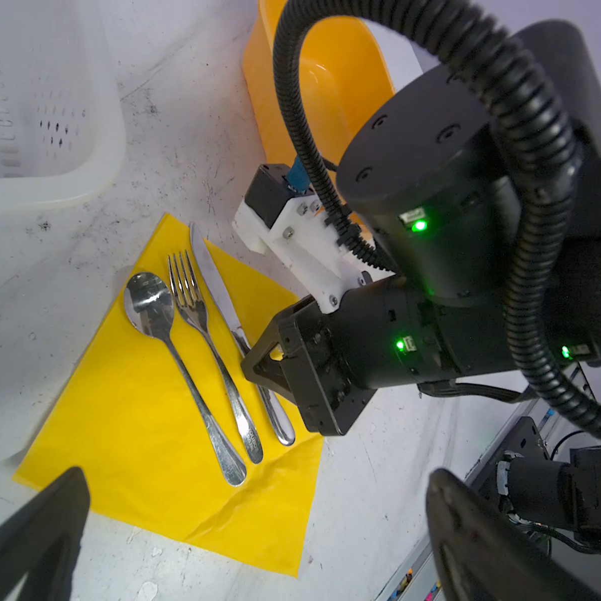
If the photo were read like a map with north at the top, which of the silver knife at column 281, row 424 or the spoon at column 147, row 299 would be further south?
the silver knife

Is it accurate to tell a viewer of this photo that the silver knife at column 281, row 424 sits on the left side of the fork at column 185, row 286?
no

Is it wrong to say the fork at column 185, row 286 isn't to the right of the silver knife at column 281, row 424?
no

If I tell the robot to shift its gripper rightward in the camera frame, will that help it reach the spoon at column 147, row 299?
no

With y measured upward from the image's bottom edge, is the y of the silver knife at column 281, row 424 greater than the y of the spoon at column 147, row 299?
no

With the camera's leftward direction counted as positive, is the sideways correction the gripper needs to line up with the spoon at column 147, row 299 negative or positive?
positive

